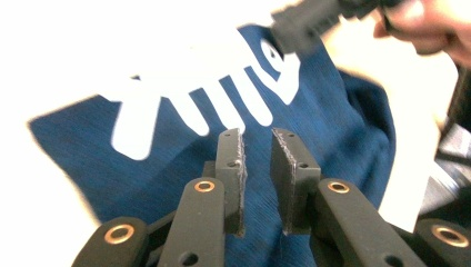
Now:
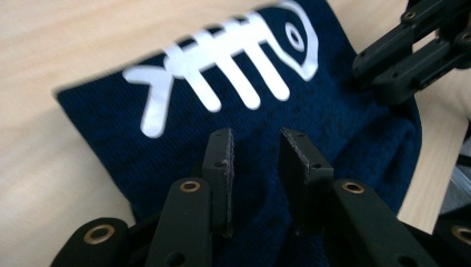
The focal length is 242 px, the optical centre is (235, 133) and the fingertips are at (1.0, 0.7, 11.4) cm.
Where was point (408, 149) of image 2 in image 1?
[382, 160]
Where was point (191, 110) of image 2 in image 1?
[177, 132]
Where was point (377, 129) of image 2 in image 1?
[352, 144]
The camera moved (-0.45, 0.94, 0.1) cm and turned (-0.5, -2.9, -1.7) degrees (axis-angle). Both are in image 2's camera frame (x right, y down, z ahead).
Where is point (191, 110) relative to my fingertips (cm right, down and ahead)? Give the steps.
Match in image 1: (177, 132)
Lens distortion: small
Corrected for the turn = (177, 132) rotated by (0.5, 2.9, 1.7) degrees = (190, 128)
Shift in y = 128 - 110 = 18 px
Pixels from centre = 128 - 133 = -5 px
Depth = (focal length * move down - pixels from centre * move ahead) / shift = (242 * 0.94 - (-5) * 0.1) / 18 = (227.48 - (-0.5)) / 18 = 227.98 / 18 = 12.7 cm
Right of the camera = (x - centre x) * depth / focal length = (191 - 235) * 12.7 / 242 = -2.3 cm
Down from the camera = (y - centre y) * depth / focal length = (110 - 133) * 12.7 / 242 = -1.2 cm
Offset = (right, down, depth) - fingertips = (-2.3, -1.2, 12.7) - (1.0, 0.7, 11.4) = (-3.3, -1.9, 1.3) cm
Would closing now pinch that exact spot? no
